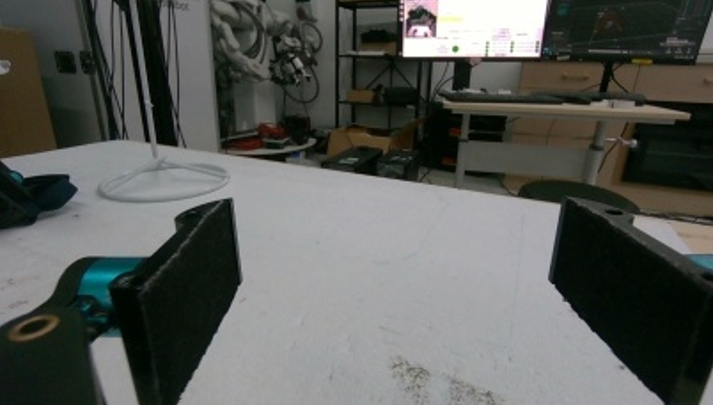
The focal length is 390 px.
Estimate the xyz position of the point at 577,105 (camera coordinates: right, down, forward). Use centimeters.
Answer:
(82.1, -36.0, 143.2)

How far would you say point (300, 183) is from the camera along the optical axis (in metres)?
0.446

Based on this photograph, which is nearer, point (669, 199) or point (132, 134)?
point (132, 134)

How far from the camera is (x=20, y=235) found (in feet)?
0.996

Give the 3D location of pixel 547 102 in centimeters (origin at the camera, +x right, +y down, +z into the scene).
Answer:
(70.9, -37.3, 143.4)

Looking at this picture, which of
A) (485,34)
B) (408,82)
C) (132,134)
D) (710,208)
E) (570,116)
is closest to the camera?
(570,116)

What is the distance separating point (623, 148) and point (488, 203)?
2.393 m

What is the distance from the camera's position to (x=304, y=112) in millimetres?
3412

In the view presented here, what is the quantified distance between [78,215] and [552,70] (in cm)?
242.6

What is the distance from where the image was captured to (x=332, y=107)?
3.359 m

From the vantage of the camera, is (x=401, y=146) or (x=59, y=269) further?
(x=401, y=146)

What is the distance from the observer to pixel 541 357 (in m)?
0.188

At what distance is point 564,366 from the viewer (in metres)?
0.182

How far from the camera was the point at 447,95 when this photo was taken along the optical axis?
1494 mm

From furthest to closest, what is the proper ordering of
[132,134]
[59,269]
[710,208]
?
[710,208]
[132,134]
[59,269]

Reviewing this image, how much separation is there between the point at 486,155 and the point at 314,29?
1.976 meters

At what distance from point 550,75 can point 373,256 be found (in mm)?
2343

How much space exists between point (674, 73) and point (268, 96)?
245.4cm

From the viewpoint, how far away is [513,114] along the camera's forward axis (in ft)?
4.436

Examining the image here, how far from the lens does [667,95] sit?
194.7cm

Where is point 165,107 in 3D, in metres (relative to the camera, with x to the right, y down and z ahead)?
(-0.655, -0.326, 1.315)

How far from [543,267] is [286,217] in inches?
8.36

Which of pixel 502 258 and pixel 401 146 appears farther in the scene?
pixel 401 146
